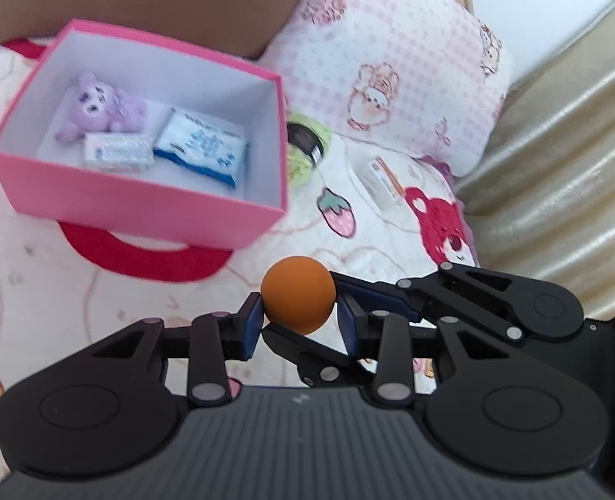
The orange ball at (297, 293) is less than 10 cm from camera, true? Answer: No
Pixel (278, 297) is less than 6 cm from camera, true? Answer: No
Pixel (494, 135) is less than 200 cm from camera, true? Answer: Yes
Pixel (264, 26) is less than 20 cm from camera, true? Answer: No
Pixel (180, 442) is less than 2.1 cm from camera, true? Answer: No
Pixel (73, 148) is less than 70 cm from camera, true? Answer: Yes
